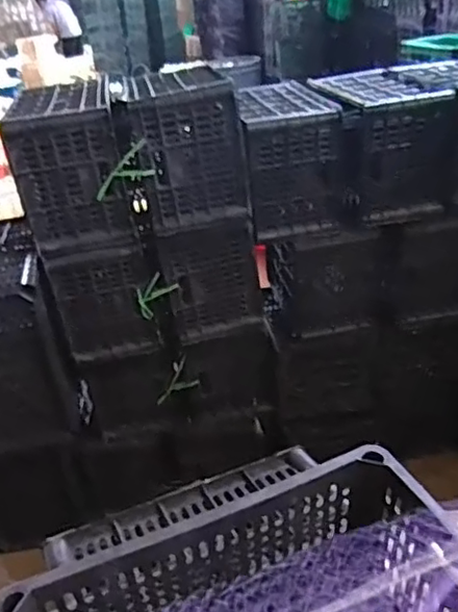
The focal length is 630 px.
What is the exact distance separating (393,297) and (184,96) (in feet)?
2.452

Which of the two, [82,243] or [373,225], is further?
[373,225]

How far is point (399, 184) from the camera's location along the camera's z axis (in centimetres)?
157.5

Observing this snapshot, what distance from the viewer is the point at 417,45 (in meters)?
2.298

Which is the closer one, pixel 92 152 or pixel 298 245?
pixel 92 152

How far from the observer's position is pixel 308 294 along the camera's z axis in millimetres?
1605

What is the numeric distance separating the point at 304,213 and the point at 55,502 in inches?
41.66

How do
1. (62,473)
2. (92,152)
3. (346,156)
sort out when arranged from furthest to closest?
(62,473) > (346,156) > (92,152)

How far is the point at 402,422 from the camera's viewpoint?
75.52 inches

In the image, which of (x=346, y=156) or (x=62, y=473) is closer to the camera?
(x=346, y=156)

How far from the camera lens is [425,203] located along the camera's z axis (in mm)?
1603

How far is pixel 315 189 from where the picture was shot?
1.526 metres

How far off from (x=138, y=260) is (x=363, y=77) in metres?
0.856

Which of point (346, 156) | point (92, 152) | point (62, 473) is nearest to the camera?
point (92, 152)

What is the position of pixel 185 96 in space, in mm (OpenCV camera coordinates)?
(-88, -424, 1342)

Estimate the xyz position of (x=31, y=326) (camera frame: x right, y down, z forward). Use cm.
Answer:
(-44.7, 4.8, 142.9)

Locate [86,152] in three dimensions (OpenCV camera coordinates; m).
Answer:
(-0.295, -0.315, 1.351)

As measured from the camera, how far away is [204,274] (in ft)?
4.967

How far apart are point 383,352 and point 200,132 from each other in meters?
0.794

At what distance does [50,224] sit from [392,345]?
0.978 meters

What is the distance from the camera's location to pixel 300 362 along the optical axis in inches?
66.00

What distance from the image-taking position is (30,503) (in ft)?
5.674

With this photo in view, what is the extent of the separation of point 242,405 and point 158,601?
3.655ft
